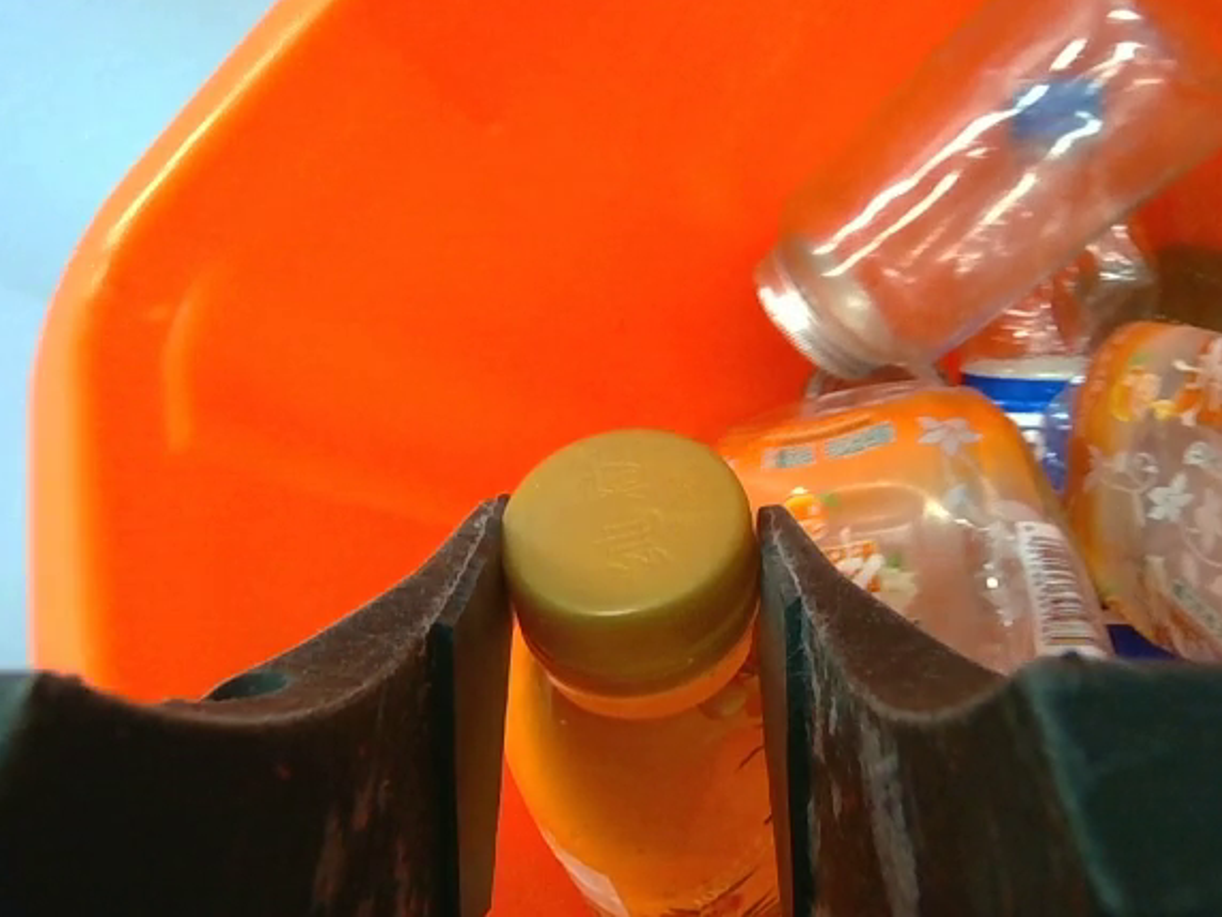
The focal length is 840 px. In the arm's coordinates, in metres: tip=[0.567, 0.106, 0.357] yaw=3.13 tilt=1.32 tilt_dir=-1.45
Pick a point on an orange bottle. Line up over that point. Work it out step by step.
Orange bottle: pixel (635, 740)
Going straight down, the gripper lands at: (648, 519)
Gap right in the image ≈ -0.005 m
Gap up in the image ≈ -0.037 m
Image right, in the arm's axes = (cos(yaw), sin(yaw)) = (cos(3.13), sin(3.13)) = (-1.000, 0.012)
Image up, in the arm's axes = (-sin(yaw), cos(yaw)) = (-0.012, -1.000)
Move = gap right × image right + gap up × image up = -0.005 × (-1.000, 0.012) + (-0.037) × (-0.012, -1.000) = (0.005, 0.037) m
Goal = tip + move = (0.567, 0.106) + (0.005, 0.037) = (0.572, 0.143) m
Distance to move = √(0.005² + 0.037²) = 0.037 m
Lined up before moving (within 0.02 m)? 0.037 ≥ 0.02, so no
